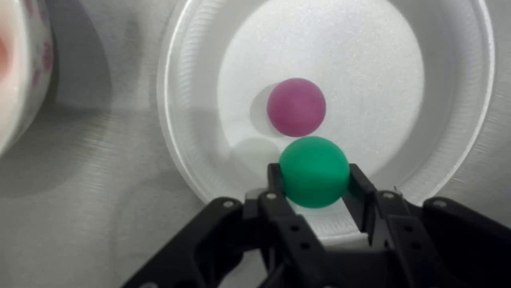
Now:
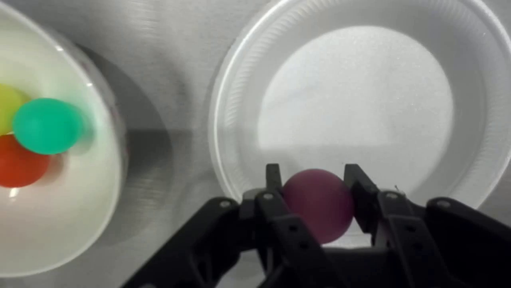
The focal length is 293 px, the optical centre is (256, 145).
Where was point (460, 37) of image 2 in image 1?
[442, 13]
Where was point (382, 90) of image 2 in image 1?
[355, 58]
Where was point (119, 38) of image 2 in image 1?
out of view
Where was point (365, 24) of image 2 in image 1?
out of view
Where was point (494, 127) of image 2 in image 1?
[458, 118]
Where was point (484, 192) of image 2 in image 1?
[439, 185]
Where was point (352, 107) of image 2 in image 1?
[320, 72]
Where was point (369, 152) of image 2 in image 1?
[331, 127]
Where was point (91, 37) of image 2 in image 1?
out of view
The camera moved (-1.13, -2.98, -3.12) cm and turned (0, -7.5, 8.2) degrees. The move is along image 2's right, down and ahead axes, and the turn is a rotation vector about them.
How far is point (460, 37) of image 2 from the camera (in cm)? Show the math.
Match in image 1: (442, 13)
Lens distortion: small
Without the rotation = (442, 13) rotated by (0, 7.5, -8.2) degrees = (477, -30)
Shift in y = -30 − 37 = -67 px
Pixels from centre = -30 − 145 = -175 px
Depth = (focal length × move down − pixels from centre × move ahead) ÷ shift = (293 × (-2.98) − (-175) × (-3.12)) ÷ (-67) = (-873.14 − 546) ÷ (-67) = -1419.14 ÷ (-67) = 21.2 cm
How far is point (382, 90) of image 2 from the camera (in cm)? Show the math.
Match in image 1: (355, 58)
Lens distortion: small
Without the rotation = (355, 58) rotated by (0, 7.5, -8.2) degrees = (385, 37)
Shift in y = 37 − 90 = -53 px
Pixels from centre = 37 − 145 = -108 px
Depth = (focal length × move down − pixels from centre × move ahead) ÷ shift = (293 × (-2.98) − (-108) × (-3.12)) ÷ (-53) = (-873.14 − 336.96) ÷ (-53) = -1210.1 ÷ (-53) = 22.8 cm
